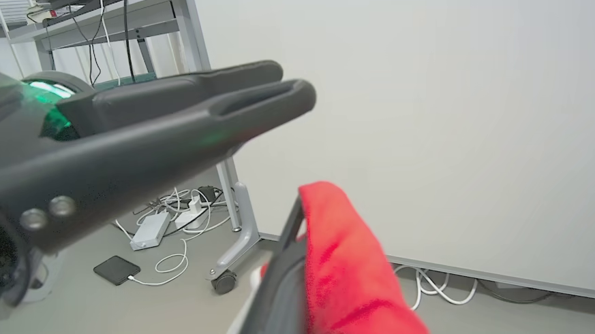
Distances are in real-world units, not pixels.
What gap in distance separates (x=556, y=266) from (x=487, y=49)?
0.448m

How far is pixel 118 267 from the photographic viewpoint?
3.684 feet

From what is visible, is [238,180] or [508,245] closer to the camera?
[508,245]

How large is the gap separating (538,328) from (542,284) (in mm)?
90

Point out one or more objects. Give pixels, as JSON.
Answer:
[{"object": "red cloth", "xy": [360, 292]}]

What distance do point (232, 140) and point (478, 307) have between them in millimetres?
810

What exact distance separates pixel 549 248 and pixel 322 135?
521mm

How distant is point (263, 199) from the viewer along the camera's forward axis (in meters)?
0.950

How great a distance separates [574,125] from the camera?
506 millimetres

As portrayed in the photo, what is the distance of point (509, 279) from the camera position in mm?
663

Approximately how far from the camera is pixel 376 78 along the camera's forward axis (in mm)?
649

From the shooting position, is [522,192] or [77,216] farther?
[522,192]

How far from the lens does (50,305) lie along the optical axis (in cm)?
100.4

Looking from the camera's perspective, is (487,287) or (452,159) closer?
(452,159)

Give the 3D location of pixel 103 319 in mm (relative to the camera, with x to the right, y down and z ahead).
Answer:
(-522, 411, 903)

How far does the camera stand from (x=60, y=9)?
1301 mm

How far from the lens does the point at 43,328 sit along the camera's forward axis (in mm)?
912

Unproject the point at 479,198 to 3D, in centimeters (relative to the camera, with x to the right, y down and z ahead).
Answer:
(36.2, 6.2, 63.3)
